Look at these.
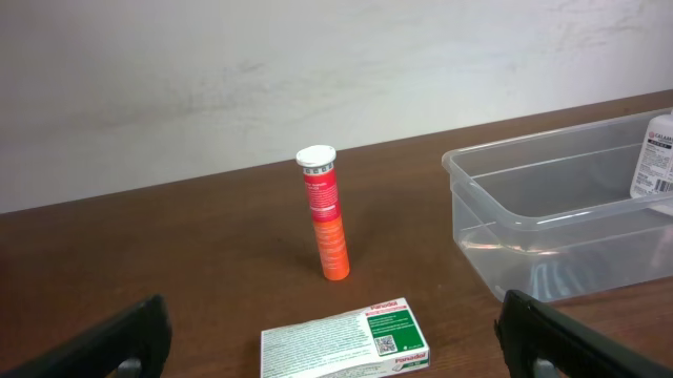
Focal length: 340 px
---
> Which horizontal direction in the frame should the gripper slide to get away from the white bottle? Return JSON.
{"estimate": "left"}
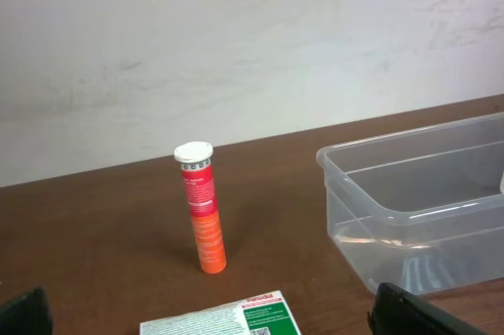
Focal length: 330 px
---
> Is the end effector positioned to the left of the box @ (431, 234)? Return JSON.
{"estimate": true}
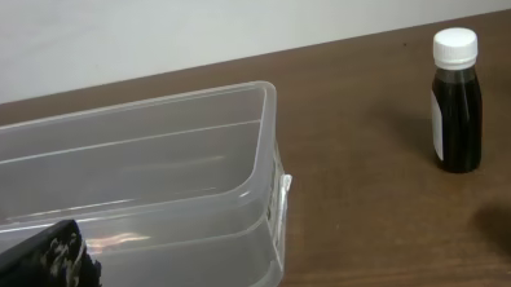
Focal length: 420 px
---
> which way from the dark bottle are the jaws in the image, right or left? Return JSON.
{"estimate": "left"}
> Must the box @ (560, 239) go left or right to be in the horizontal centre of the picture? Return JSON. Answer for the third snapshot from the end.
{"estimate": "left"}
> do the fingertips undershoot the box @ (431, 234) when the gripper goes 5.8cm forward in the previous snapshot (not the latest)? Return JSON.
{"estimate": true}
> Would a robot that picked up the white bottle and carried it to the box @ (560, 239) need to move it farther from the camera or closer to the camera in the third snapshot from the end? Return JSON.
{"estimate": "closer"}
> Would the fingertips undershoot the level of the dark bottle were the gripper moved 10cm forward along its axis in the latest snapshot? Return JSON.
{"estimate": true}
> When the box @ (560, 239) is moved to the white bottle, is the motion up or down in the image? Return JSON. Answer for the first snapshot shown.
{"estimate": "up"}
